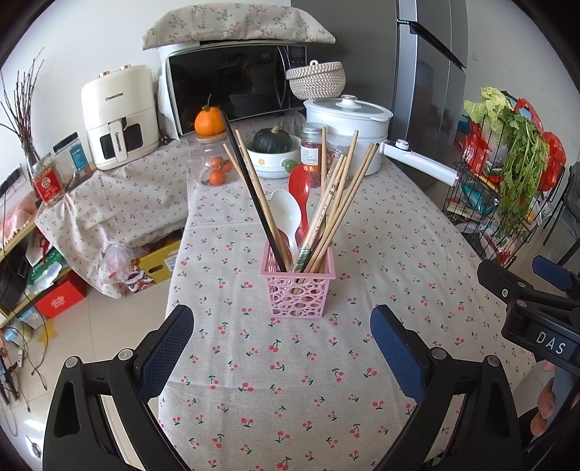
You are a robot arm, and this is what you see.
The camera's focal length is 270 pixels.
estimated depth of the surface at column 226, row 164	57.5 cm.
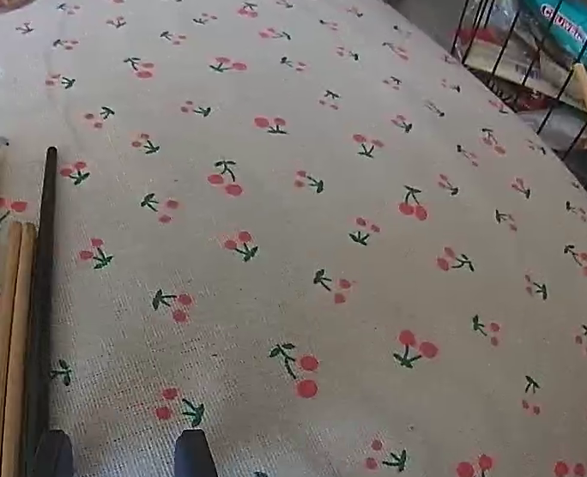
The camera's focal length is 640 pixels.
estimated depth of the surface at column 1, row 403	11.9 cm.
